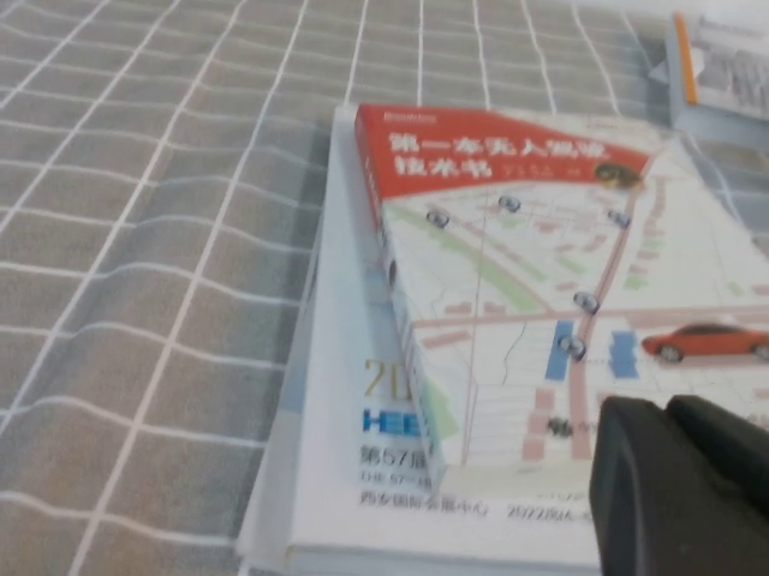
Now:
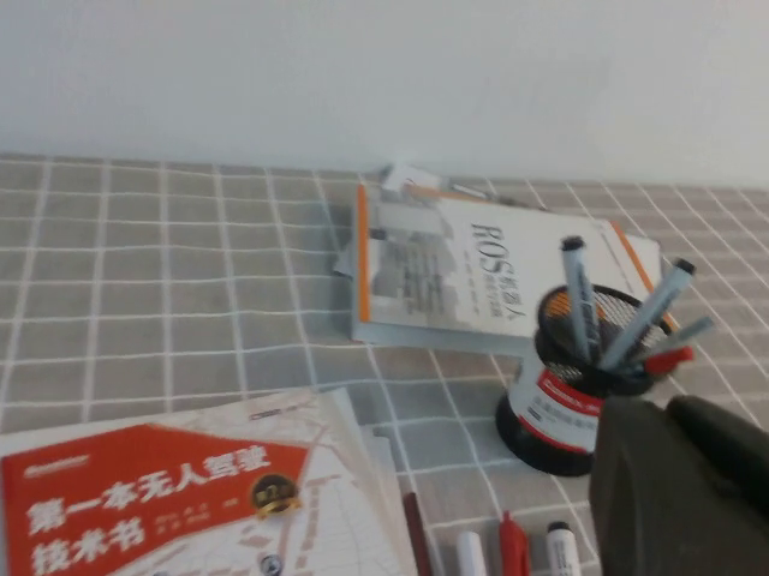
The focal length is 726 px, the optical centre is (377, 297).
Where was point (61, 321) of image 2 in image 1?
[391, 66]
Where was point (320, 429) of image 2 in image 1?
[660, 147]
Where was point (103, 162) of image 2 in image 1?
out of view
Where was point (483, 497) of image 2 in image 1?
out of view
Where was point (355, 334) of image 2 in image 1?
[675, 122]
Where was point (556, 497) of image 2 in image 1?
out of view
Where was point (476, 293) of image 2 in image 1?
out of view
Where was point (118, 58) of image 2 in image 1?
out of view
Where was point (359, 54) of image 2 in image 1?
out of view
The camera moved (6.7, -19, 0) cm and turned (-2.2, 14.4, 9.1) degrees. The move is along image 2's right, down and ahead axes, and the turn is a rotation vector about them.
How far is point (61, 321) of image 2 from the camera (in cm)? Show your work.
In image 1: (391, 66)
Lens distortion: small
Corrected for the turn = (391, 66) rotated by (2.2, -14.4, -9.1) degrees = (164, 42)
Disparity in y = 42 - 321 = -279 px
Pixels from centre = 42 - 297 = -255 px
Depth = (focal length * move down - pixels from centre * move ahead) / disparity = (726 * (-19) - (-255) * 0) / (-279) = (-13794 - 0) / (-279) = -13794 / (-279) = 49.4 cm
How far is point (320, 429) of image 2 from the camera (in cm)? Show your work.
In image 1: (660, 147)
Lens distortion: small
Corrected for the turn = (660, 147) rotated by (2.2, -14.4, -9.1) degrees = (440, 100)
Disparity in y = 100 - 429 = -329 px
Pixels from centre = 100 - 297 = -197 px
Depth = (focal length * move down - pixels from centre * move ahead) / disparity = (726 * (-19) - (-197) * 0) / (-329) = (-13794 - 0) / (-329) = -13794 / (-329) = 41.9 cm
